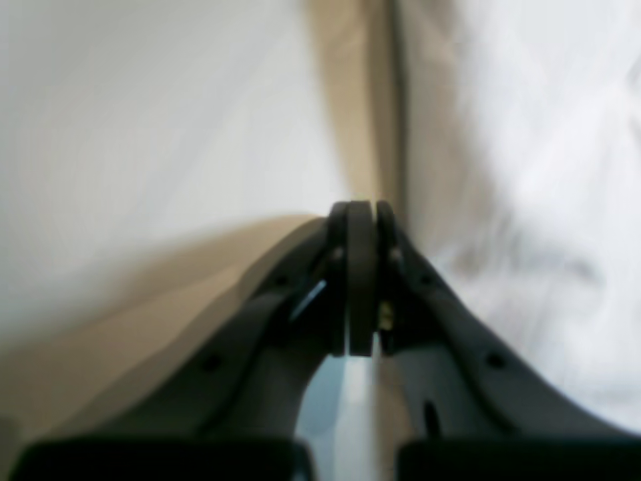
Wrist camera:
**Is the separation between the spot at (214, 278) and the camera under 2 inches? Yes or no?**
No.

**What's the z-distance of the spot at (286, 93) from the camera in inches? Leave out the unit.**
4.8

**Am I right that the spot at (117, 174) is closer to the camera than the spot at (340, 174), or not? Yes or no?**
Yes.

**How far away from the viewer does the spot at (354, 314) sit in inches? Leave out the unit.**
3.9

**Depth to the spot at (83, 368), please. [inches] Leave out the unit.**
3.9

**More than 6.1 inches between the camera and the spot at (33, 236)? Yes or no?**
No.

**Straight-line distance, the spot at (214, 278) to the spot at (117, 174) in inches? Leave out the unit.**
1.5

